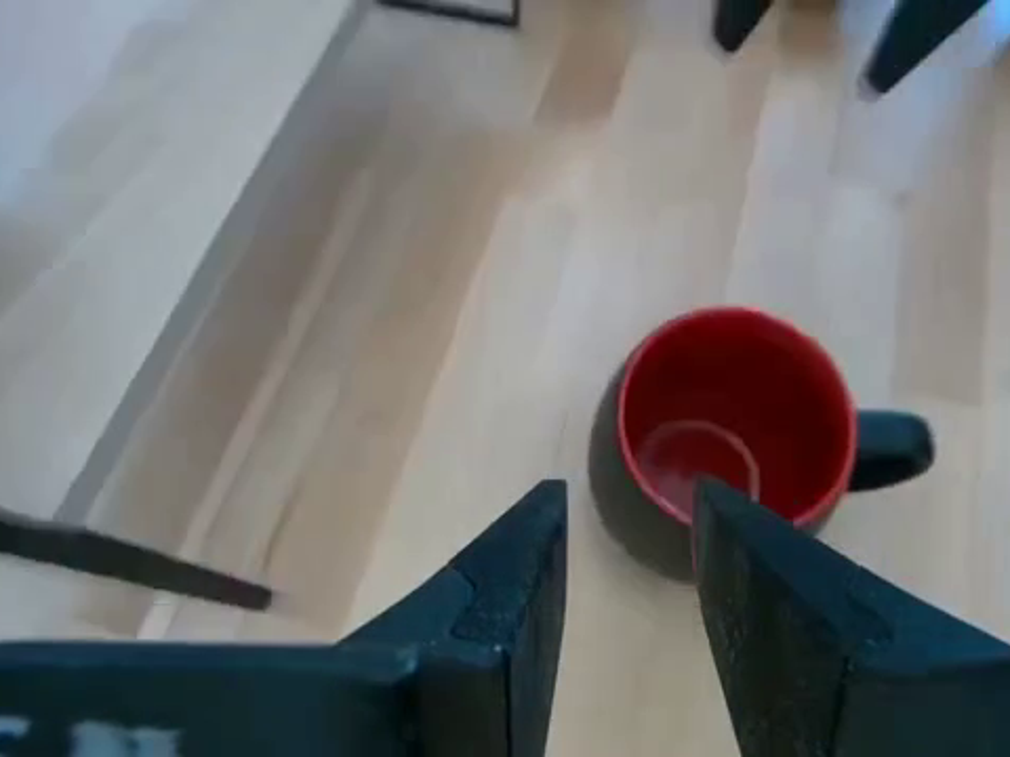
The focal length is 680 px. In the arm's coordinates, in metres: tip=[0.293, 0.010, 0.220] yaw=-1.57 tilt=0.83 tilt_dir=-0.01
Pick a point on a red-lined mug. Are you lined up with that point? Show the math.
Red-lined mug: at (729, 408)
Where the gripper would land if lowered straight down: (586, 656)
Gap right in the image ~ 0.063 m
Gap up in the image ~ 0.097 m
Image right, in the arm's axes = (cos(yaw), sin(yaw)) = (cos(-1.57), sin(-1.57)) = (0.001, -1.000)
Image up, in the arm's axes = (-sin(yaw), cos(yaw)) = (1.000, 0.001)
Move = gap right * image right + gap up * image up = 0.063 * (0.001, -1.000) + 0.097 * (1.000, 0.001) = (0.097, -0.063) m
Goal = tip + move = (0.293, 0.010) + (0.097, -0.063) = (0.390, -0.053) m
Distance to move = sqrt(0.097**2 + (-0.063)**2) = 0.116 m
Lined up (within 0.02 m)? 0.116 >= 0.02, so no
